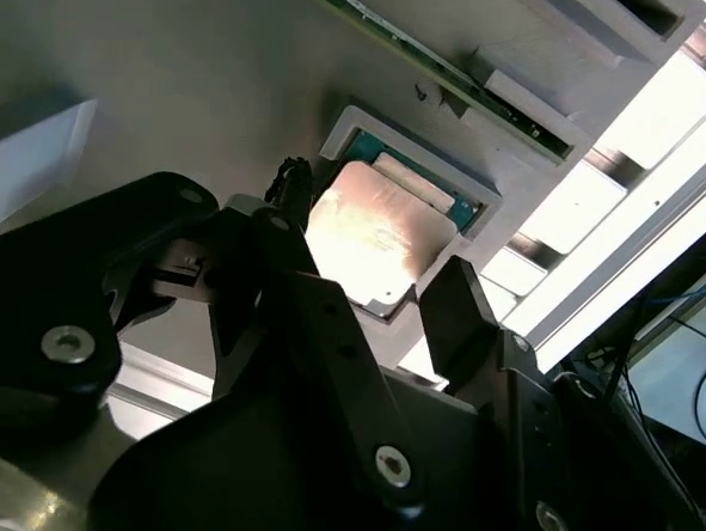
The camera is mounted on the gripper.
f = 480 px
If I'm looking through this camera, how far away is the surface at [72, 10]? Use mm. Leave out the unit.
132
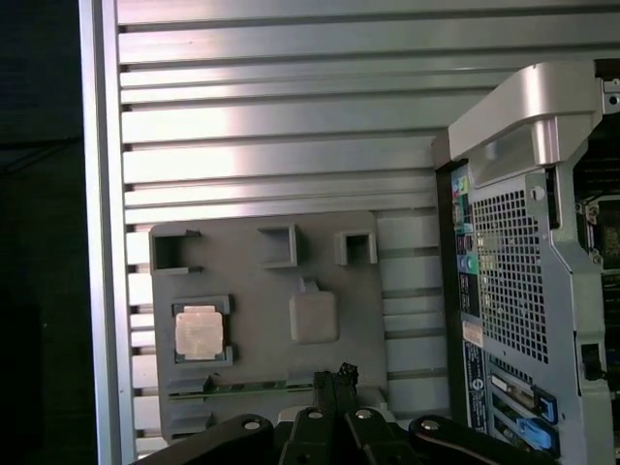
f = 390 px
If I'm looking through this camera, how far away is the surface at [337, 176]? Use mm. Leave out the unit.
379
